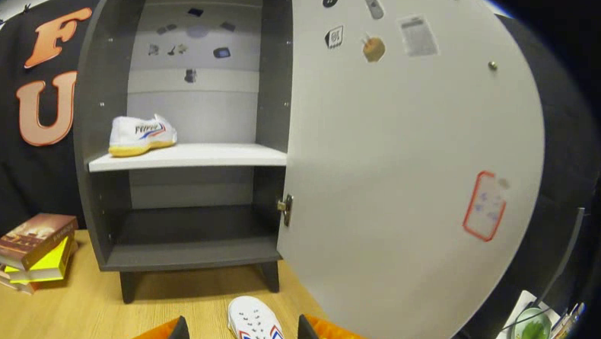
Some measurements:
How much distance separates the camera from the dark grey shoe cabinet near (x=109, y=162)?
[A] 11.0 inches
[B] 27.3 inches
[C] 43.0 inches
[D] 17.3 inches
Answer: A
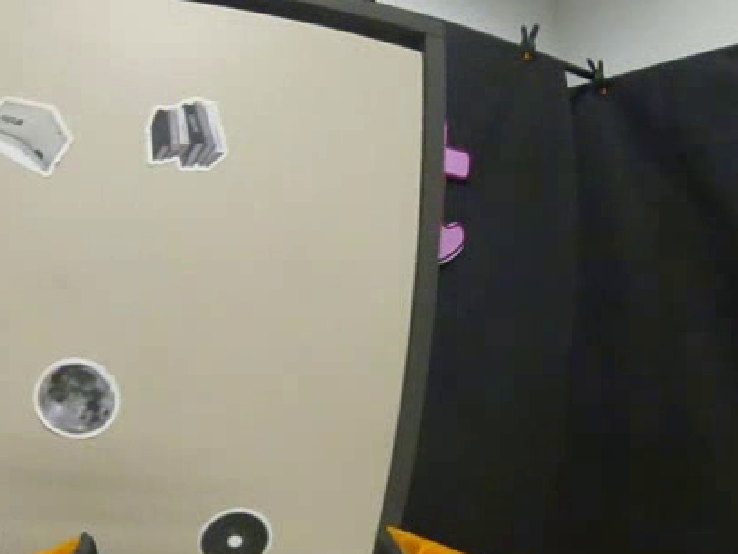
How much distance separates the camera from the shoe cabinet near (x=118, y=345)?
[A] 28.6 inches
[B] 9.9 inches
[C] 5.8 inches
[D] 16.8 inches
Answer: B
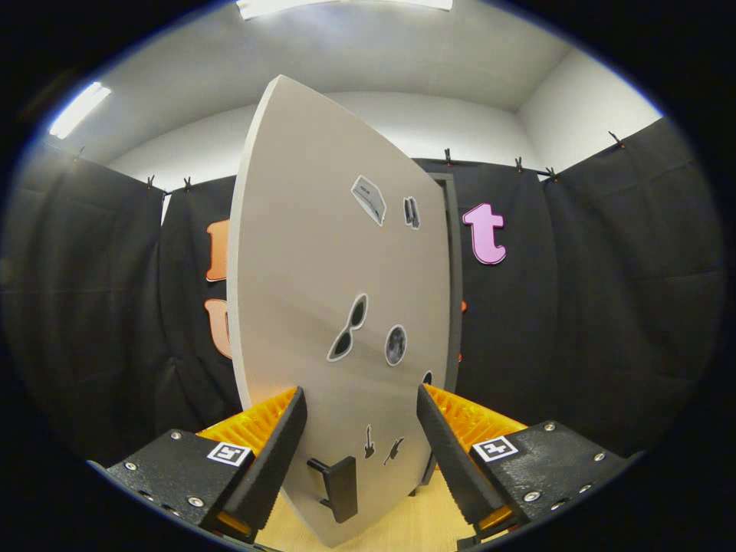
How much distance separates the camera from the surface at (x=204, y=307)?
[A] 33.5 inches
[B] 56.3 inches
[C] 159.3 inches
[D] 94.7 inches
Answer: A
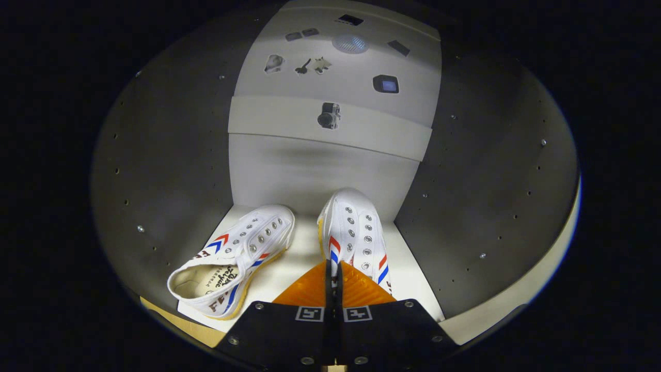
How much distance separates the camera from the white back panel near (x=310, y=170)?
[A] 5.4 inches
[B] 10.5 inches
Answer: B
